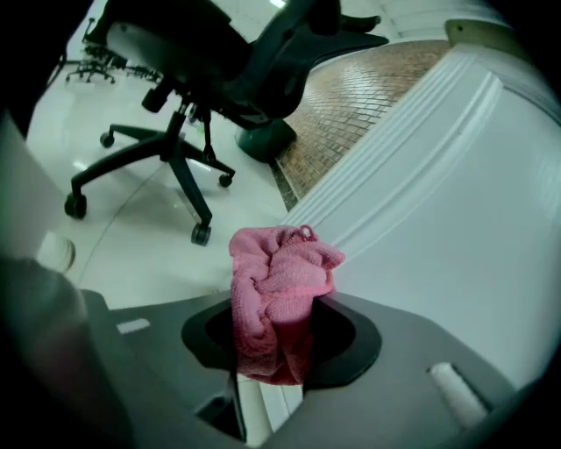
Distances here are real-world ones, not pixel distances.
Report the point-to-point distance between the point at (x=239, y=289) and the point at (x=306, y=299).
1.6 inches.
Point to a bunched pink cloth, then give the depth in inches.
(x=275, y=295), 2.9 inches
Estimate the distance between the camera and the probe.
Not in frame.
